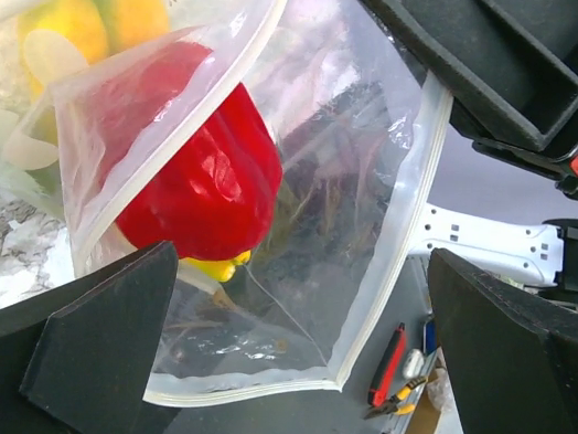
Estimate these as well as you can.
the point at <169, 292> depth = 5.7in.
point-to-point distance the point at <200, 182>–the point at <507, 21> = 4.6in.
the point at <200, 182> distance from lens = 6.5in.
